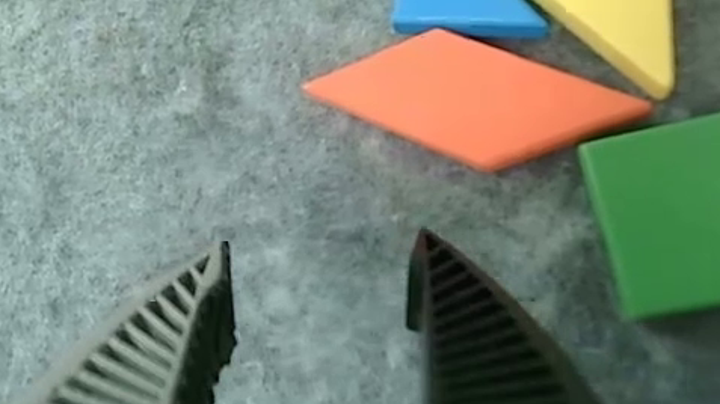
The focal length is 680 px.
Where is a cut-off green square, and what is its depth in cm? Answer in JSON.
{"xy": [693, 202], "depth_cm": 11.8}
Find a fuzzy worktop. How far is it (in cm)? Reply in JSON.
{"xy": [44, 21], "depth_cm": 19.1}
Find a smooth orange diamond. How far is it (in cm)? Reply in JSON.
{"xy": [474, 97], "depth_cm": 13.7}
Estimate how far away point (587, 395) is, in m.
0.085
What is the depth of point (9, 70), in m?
0.192
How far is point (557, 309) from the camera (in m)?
0.136
